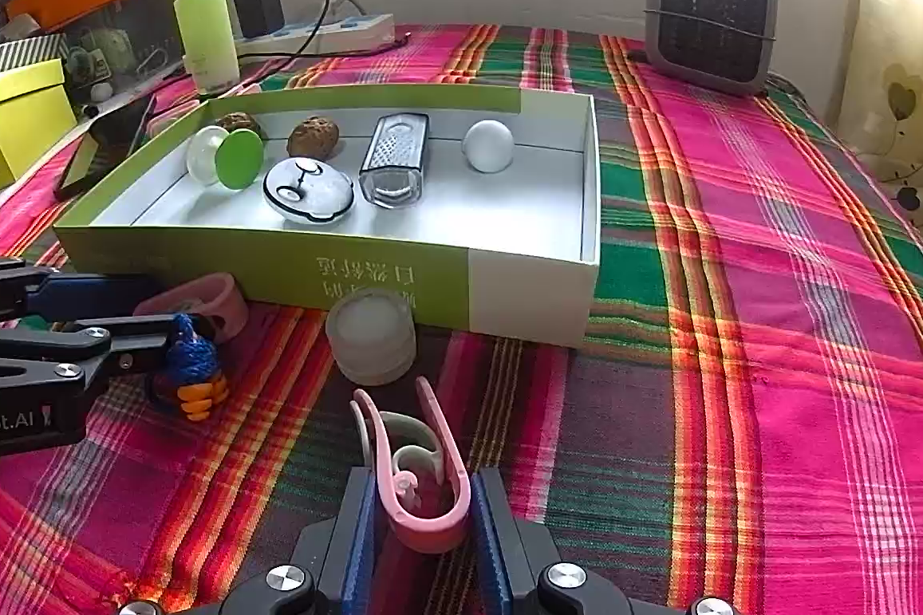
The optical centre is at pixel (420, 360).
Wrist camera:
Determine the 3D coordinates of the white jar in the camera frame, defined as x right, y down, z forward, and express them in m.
(-0.014, -0.010, 0.148)
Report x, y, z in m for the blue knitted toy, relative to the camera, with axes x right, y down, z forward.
(-0.072, 0.003, 0.144)
